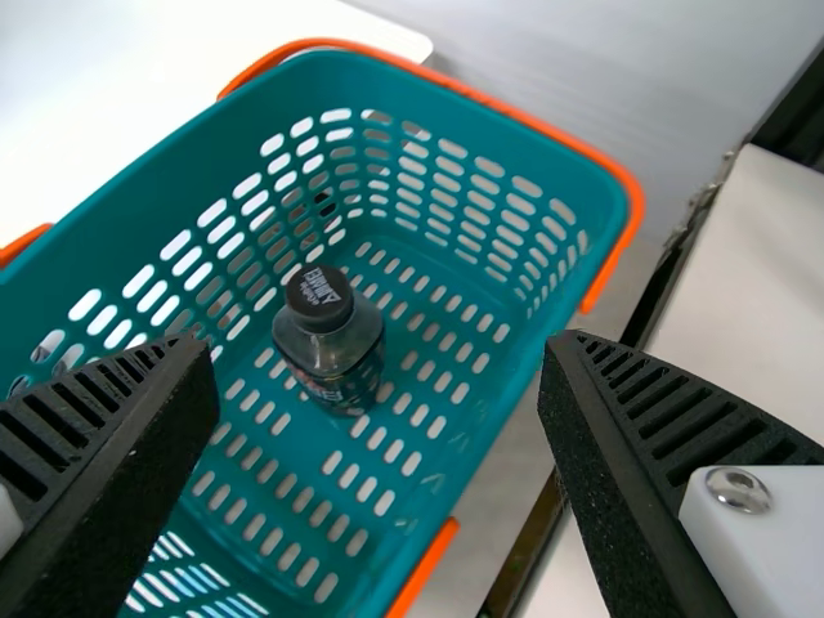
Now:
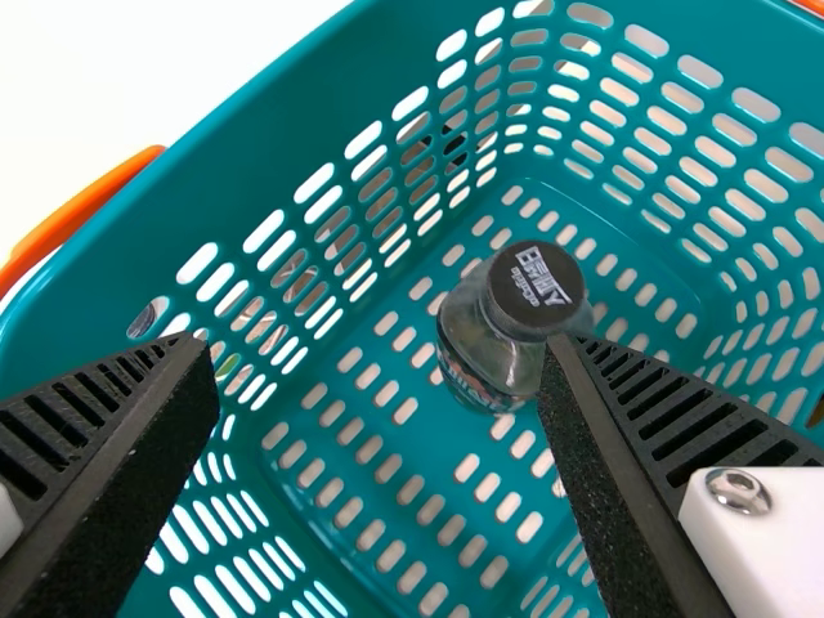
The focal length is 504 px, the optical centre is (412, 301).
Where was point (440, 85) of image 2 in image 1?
[271, 171]
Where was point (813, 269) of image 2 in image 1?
[554, 274]
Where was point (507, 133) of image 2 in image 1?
[346, 202]
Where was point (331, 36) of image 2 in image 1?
[170, 146]
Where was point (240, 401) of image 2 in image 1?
hidden
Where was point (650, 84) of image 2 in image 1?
[429, 158]
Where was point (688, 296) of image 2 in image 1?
[501, 310]
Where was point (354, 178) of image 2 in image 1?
[211, 240]
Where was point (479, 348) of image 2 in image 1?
[295, 344]
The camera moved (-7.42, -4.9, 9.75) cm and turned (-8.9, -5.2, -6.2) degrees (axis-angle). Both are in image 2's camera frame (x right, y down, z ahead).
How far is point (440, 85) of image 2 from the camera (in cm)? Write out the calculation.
In image 1: (271, 171)
Lens distortion: small
Without the rotation = (271, 171) rotated by (8.9, 5.2, 6.2) degrees = (332, 74)
Parallax in x = 332 - 440 = -108 px
Pixels from centre = 332 - 412 = -80 px
Depth = (focal length × move right - pixels from centre × move ahead) / parallax = (504 × (-7.42) - (-80) × 9.75) / (-108) = (-3739.68 - (-780)) / (-108) = -2959.68 / (-108) = 27.4 cm
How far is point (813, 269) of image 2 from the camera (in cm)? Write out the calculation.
In image 1: (554, 274)
Lens distortion: small
Without the rotation = (554, 274) rotated by (8.9, 5.2, 6.2) degrees = (615, 211)
Parallax in x = 615 - 813 = -198 px
Pixels from centre = 615 - 412 = 203 px
Depth = (focal length × move right - pixels from centre × move ahead) / parallax = (504 × (-7.42) - 203 × 9.75) / (-198) = (-3739.68 - 1979.25) / (-198) = -5718.93 / (-198) = 28.9 cm
